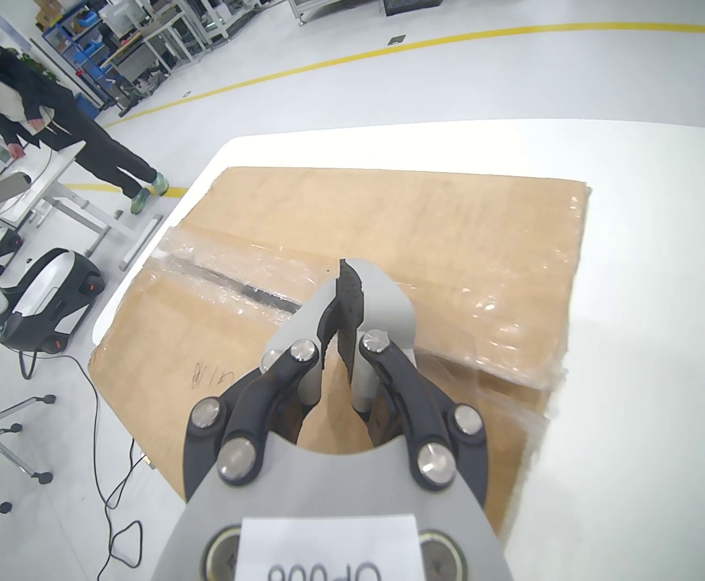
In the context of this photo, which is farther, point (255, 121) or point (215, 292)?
point (255, 121)

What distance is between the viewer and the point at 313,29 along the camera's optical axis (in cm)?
253.6

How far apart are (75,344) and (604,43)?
3.444 meters

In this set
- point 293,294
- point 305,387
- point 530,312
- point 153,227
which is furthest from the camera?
point 153,227

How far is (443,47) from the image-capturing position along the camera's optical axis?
1584 mm

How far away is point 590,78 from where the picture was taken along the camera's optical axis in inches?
42.50

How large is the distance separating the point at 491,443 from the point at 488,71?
1.858m

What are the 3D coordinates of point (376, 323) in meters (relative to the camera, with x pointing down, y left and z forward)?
(0.015, -0.011, 0.095)

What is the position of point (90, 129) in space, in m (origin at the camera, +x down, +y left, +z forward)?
(-0.945, 1.583, 1.527)

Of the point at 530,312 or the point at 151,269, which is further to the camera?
the point at 151,269

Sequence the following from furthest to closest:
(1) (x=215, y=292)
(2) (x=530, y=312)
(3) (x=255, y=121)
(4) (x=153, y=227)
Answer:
(3) (x=255, y=121) > (4) (x=153, y=227) > (1) (x=215, y=292) > (2) (x=530, y=312)

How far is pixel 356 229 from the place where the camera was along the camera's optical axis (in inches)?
6.73

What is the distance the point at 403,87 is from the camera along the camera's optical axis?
1.540 meters

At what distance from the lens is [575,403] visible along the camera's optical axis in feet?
0.700

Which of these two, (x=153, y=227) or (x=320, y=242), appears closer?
(x=320, y=242)

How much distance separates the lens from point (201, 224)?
246 mm

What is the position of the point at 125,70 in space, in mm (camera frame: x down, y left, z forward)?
(-3148, 3264, 3627)

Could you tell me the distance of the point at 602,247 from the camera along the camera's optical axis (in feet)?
0.840

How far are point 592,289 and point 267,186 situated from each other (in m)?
0.327

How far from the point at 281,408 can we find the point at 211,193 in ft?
0.854

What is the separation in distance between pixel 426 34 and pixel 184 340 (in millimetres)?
2443

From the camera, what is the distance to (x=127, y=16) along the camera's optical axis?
3.314 metres

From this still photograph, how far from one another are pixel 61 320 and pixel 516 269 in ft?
7.693
